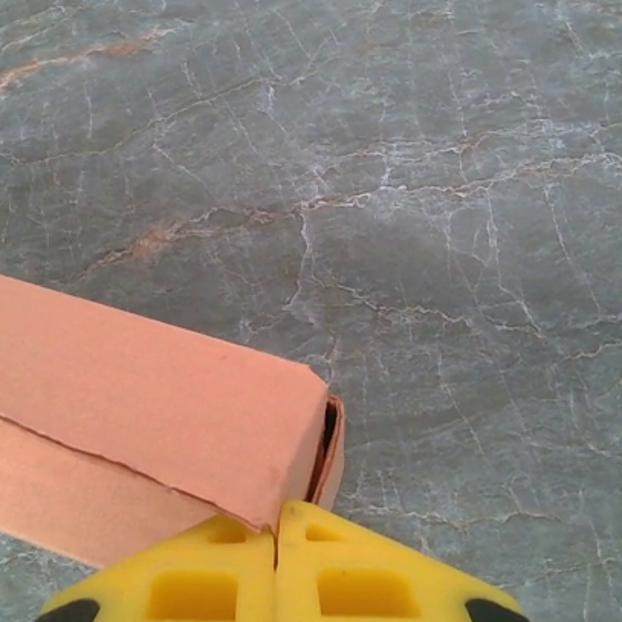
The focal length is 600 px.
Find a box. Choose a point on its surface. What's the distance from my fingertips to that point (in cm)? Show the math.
Where the fingertips would meet: pixel (282, 533), depth ≈ 9.3 cm
Box: pixel (81, 427), depth ≈ 9.7 cm
Ahead = object depth - fingertip depth = 9.7 - 9.3 = 0.4 cm
Right of the fingertips ≈ -3.3 cm
Down from the fingertips ≈ -1.6 cm
Straight-line distance = √(ahead² + right² + down²) = √(0.4² + (-3.3)² + (-1.6)²) = 3.7 cm
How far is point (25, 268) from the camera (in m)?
0.241
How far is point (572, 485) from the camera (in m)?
0.193
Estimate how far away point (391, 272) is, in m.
0.222
